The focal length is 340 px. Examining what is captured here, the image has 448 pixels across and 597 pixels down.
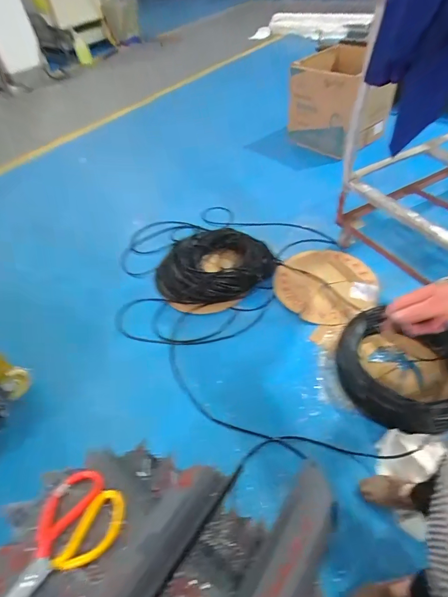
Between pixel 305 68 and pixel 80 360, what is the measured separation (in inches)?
86.89

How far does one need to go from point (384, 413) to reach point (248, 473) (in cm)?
48.3

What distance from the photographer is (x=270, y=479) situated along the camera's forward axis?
3.482ft

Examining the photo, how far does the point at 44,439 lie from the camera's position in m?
1.174

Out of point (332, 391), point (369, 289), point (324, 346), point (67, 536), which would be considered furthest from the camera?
point (369, 289)

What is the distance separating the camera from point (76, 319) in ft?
4.966

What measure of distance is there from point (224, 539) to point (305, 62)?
2.554 metres

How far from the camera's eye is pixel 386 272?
63.56 inches

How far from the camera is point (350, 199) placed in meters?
1.596

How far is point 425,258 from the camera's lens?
1.584m

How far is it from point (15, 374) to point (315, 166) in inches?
82.00

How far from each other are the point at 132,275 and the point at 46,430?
2.562ft

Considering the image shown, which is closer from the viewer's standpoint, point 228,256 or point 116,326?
point 116,326

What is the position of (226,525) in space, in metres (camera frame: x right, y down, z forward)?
(0.003, 0.353, 0.522)

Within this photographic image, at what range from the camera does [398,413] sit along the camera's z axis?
108.5 cm

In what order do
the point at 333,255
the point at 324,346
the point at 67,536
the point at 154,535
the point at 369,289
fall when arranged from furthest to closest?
the point at 333,255 > the point at 369,289 > the point at 324,346 > the point at 67,536 > the point at 154,535

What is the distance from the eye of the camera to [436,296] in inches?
17.22

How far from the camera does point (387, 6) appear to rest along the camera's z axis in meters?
0.988

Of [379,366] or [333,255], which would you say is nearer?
[379,366]

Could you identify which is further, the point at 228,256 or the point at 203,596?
the point at 228,256

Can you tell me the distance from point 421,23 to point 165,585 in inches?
52.79

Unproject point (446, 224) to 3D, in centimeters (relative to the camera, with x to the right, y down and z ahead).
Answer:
(126.0, -41.9, 190.1)

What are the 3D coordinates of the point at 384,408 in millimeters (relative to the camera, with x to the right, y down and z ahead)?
(527, 360, 1099)
